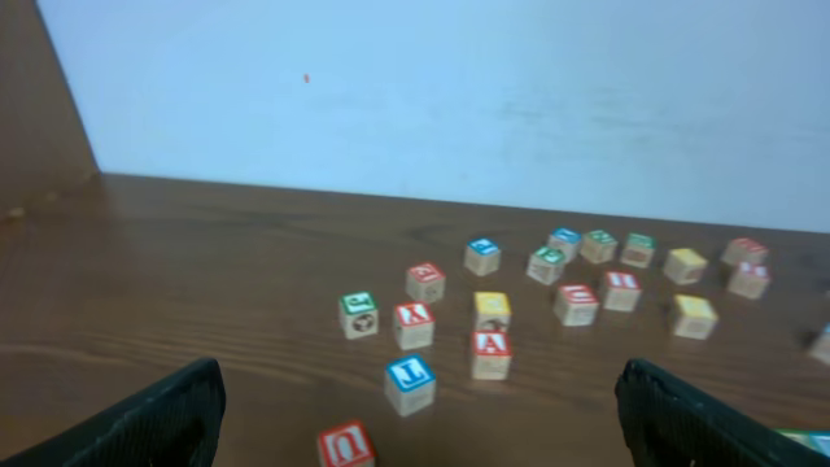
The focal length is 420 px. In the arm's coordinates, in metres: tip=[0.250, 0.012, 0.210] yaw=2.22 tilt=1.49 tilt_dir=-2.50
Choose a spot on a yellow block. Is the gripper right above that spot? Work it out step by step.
Yellow block: at (490, 300)
Where the gripper would land: below the picture
Gap right in the picture ≈ 0.085 m
Gap up in the picture ≈ 0.257 m
Picture right, in the arm's axes = (cos(yaw), sin(yaw)) = (cos(2.22), sin(2.22)) = (-0.605, 0.797)
Picture up, in the arm's axes = (-sin(yaw), cos(yaw)) = (-0.797, -0.605)
Move = gap right × picture right + gap up × picture up = 0.085 × (-0.605, 0.797) + 0.257 × (-0.797, -0.605) = (-0.256, -0.088) m
Target = tip + move = (0.250, 0.012) + (-0.256, -0.088) = (-0.006, -0.076) m
Distance to move = √((-0.256)² + (-0.088)²) = 0.271 m
Lined up (within 0.02 m)? 0.271 ≥ 0.02, so no
